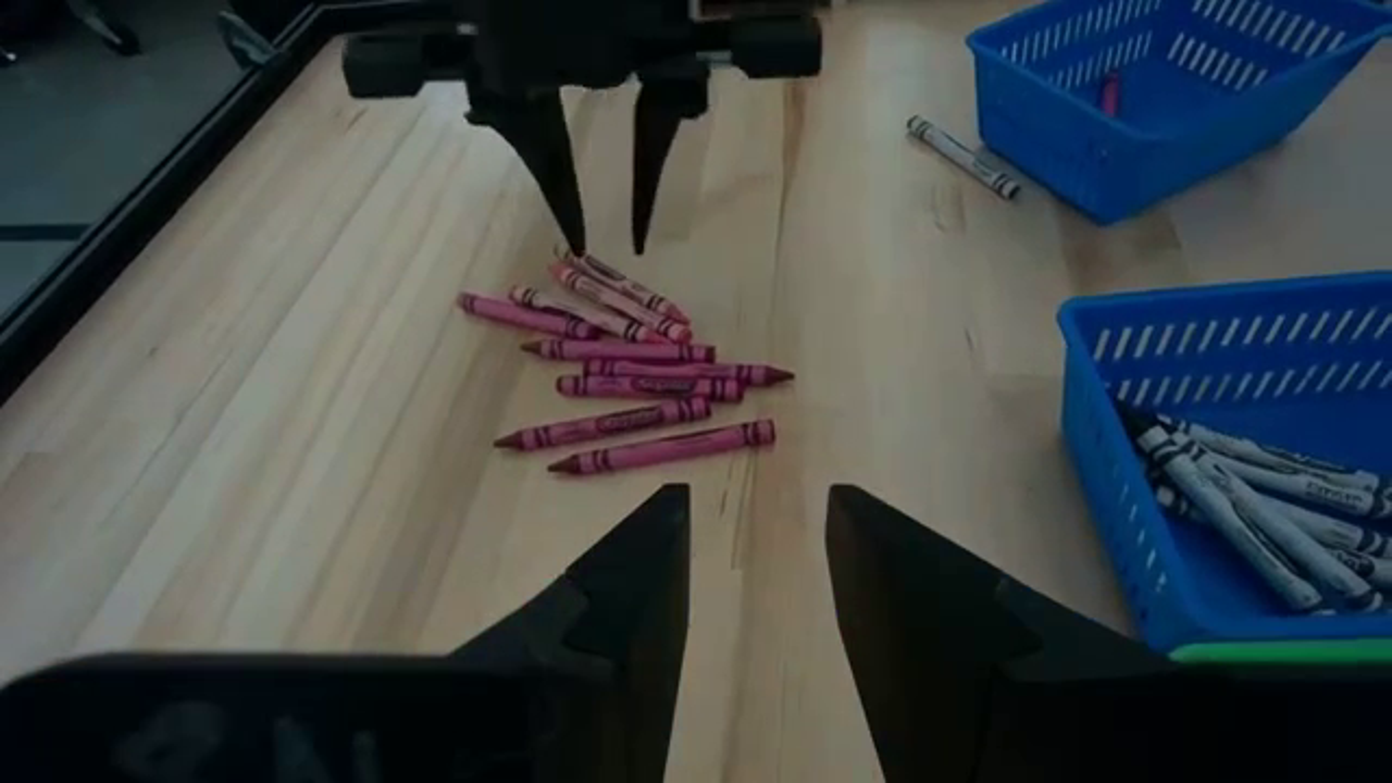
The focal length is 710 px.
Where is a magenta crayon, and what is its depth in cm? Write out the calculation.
Position in the image: (751, 433)
Endpoints: (551, 471), (772, 430)
Apparent size = √((772 − 551)² + (471 − 430)²) = 225 px
True size ≈ 8.9 cm
Distance = focal length × true size / apparent size = 710 × 8.9 / 225 = 28.1 cm
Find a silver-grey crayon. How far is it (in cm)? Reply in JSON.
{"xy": [1162, 453], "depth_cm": 23.4}
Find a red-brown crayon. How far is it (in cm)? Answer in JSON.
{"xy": [679, 412], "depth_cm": 28.9}
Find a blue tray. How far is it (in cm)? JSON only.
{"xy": [1253, 357], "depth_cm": 24.3}
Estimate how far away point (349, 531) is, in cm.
28.0
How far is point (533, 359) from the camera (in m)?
0.326
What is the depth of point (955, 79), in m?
0.421
